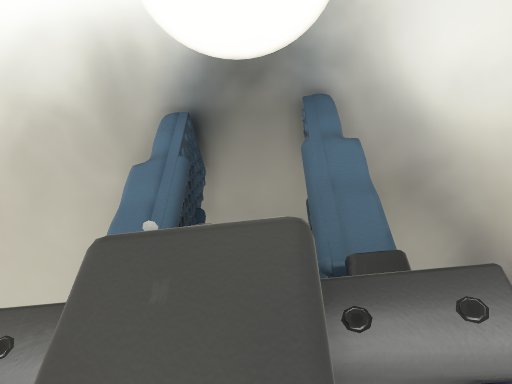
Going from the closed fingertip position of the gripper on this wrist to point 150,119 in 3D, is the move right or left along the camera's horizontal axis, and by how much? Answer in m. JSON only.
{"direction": "left", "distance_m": 0.036}

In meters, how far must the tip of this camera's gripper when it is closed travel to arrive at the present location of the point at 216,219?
0.05

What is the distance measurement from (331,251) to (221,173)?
85 mm

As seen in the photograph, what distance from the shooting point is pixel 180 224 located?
4.75 inches

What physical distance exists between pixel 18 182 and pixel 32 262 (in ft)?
0.17

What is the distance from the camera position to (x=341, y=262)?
0.293 ft

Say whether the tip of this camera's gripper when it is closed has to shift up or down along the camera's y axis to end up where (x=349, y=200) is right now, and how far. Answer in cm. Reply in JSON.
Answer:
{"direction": "down", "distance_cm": 2.3}

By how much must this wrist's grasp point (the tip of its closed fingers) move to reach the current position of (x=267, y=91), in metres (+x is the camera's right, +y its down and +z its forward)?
(0.006, -0.014, -0.011)

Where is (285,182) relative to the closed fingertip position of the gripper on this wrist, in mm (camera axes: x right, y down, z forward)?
(14, 17, 14)

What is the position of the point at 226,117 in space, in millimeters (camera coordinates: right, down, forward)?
(-11, -27, 152)

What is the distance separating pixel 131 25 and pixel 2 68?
0.157 feet

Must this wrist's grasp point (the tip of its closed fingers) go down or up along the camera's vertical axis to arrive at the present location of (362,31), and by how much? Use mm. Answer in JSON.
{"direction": "up", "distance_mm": 29}

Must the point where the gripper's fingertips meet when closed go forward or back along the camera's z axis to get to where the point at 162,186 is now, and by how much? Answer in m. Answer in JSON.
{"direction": "back", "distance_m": 0.039}

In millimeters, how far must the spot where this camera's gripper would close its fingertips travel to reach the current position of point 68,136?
68

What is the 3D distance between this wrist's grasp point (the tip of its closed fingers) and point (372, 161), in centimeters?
4.8

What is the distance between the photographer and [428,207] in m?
0.18

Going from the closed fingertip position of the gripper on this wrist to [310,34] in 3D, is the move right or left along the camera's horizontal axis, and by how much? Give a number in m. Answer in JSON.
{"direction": "right", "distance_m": 0.019}

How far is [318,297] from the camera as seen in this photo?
48mm

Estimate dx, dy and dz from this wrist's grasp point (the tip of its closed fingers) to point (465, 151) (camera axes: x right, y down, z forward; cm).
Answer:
(8.1, 0.5, 0.4)

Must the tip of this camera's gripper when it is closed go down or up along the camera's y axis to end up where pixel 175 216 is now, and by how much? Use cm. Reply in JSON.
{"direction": "down", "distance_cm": 2.7}
